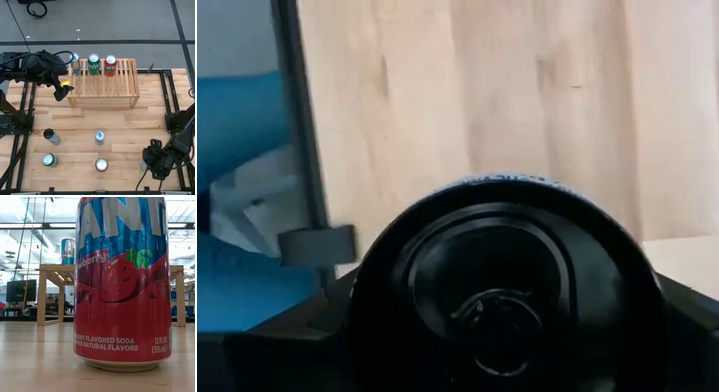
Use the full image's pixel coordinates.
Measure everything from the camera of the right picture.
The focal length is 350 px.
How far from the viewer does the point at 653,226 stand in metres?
0.192

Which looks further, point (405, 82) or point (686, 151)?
point (405, 82)

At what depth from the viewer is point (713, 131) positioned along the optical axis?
0.597 feet

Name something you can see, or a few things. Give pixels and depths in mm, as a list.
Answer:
- black can (500, 283): 78 mm

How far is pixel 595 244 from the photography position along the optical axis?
0.076 metres

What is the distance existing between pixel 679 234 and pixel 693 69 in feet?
0.288

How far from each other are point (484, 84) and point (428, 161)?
0.057m

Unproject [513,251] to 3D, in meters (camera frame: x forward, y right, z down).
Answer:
(0.078, 0.012, 0.012)

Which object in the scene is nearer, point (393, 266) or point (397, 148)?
point (393, 266)

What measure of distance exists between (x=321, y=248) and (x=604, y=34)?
0.211 meters

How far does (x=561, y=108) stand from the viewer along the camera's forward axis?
0.199 m

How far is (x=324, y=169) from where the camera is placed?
0.237m

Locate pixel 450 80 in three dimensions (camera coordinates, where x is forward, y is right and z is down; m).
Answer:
(0.213, -0.004, -0.069)

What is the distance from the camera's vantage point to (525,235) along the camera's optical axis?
77 mm

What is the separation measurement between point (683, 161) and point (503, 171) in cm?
9.6

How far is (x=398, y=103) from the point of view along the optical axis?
0.222m

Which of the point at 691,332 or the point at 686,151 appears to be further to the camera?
the point at 686,151

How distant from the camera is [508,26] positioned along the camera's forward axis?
7.99 inches
